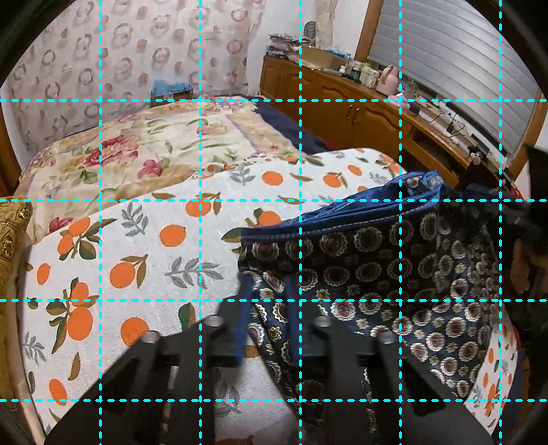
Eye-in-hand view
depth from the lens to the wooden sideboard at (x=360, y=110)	41.2 inches.
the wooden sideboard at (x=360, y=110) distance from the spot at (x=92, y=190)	54.3 inches.
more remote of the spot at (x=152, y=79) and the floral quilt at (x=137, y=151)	The spot at (x=152, y=79).
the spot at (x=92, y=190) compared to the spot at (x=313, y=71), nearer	The spot at (x=92, y=190).
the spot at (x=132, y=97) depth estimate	45.2 inches.
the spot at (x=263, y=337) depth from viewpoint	4.2 inches.
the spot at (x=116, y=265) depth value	4.7 inches.
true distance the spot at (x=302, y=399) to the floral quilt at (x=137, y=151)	32.8 inches.
